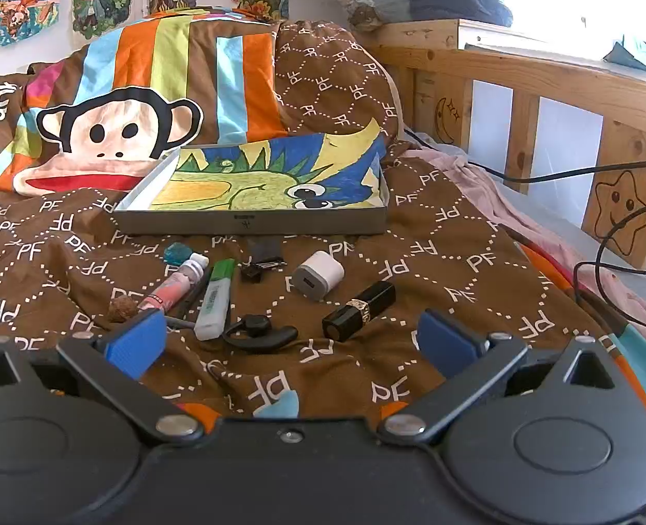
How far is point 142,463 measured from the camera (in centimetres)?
4.9

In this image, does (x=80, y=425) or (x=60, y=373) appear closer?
(x=80, y=425)

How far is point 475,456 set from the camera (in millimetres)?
52

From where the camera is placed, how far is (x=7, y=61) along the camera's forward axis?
3.175 ft

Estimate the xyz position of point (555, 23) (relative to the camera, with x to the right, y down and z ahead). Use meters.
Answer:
(1.270, -1.245, 1.536)

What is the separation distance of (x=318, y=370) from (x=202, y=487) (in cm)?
23.9

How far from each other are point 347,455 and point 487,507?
0.023 meters

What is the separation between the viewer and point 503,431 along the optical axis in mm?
57

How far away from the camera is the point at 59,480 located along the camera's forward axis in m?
0.041

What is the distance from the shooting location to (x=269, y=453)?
0.181 feet

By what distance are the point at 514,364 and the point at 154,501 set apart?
0.075 m

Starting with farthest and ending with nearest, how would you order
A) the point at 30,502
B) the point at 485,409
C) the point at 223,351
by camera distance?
the point at 223,351
the point at 485,409
the point at 30,502

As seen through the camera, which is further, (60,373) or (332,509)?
(60,373)

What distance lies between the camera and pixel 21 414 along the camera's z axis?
0.166 ft

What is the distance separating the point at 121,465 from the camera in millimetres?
47

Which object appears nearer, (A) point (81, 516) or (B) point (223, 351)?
(A) point (81, 516)

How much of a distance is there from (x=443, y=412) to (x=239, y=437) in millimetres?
35

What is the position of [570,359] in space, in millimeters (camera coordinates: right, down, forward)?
(57, 23, 76)

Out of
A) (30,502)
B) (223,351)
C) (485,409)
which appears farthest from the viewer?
(223,351)

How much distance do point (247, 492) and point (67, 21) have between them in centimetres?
159.7

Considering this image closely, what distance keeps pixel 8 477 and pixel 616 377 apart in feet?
0.379

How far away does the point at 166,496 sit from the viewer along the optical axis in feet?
0.145

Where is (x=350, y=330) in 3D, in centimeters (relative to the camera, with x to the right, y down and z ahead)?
(2.3, 5.6, 32.2)
